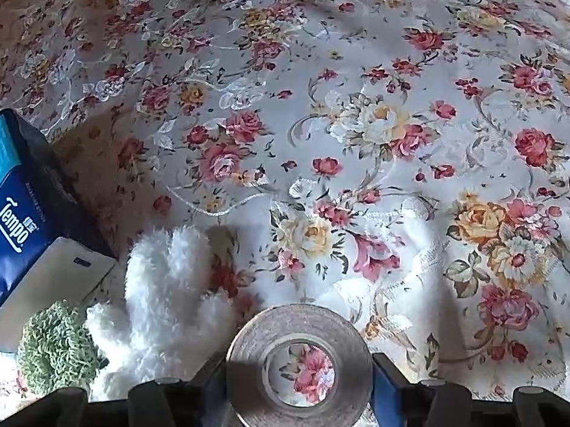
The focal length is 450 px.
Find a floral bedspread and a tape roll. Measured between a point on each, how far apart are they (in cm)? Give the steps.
Floral bedspread: pixel (379, 72), depth ≈ 25.8 cm
Tape roll: pixel (288, 425), depth ≈ 11.9 cm
Difference across the image ≈ 16.7 cm
Depth difference = 25.8 − 11.9 = 13.9 cm
Straight-line distance = √(difference across the image² + depth difference²) = √(16.7² + 13.9²) = 21.7 cm
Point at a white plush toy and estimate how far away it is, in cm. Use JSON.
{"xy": [171, 325], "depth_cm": 20.0}
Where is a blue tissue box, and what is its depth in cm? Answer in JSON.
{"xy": [21, 238], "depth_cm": 21.3}
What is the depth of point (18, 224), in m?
0.217
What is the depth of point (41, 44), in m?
0.399
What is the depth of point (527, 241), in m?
0.187
